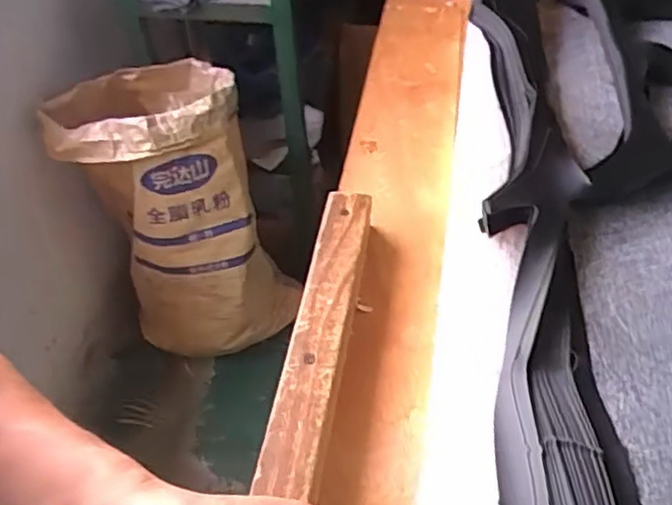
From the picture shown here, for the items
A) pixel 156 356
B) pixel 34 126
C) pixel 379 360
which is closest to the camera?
pixel 379 360

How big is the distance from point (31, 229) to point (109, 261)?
0.637 feet

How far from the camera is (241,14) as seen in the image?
122.1cm

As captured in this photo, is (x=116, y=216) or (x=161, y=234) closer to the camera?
(x=161, y=234)

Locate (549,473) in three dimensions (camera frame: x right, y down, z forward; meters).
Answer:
(0.130, 0.134, 0.392)

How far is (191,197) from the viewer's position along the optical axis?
128.7 cm

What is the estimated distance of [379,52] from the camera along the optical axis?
811 mm

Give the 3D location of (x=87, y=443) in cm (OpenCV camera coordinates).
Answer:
(-11.8, 9.1, 30.7)

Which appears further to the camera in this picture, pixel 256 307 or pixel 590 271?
pixel 256 307

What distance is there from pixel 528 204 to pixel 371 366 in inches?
7.08

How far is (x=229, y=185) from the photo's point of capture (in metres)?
1.32

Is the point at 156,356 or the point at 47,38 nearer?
the point at 47,38

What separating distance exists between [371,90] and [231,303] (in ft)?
2.70

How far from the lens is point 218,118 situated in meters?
1.24

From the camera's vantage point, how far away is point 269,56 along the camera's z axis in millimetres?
1628

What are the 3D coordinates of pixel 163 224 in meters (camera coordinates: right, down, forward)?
(-0.350, -0.057, 1.308)

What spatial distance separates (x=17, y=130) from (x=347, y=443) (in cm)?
132.7

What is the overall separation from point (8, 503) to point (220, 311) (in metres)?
1.20

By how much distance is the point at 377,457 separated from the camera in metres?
0.46

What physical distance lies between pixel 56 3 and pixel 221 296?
71.8cm

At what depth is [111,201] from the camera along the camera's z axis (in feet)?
4.88

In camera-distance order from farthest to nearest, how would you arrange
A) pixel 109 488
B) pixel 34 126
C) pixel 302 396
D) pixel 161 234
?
1. pixel 34 126
2. pixel 161 234
3. pixel 302 396
4. pixel 109 488

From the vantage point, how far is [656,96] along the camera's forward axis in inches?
25.74
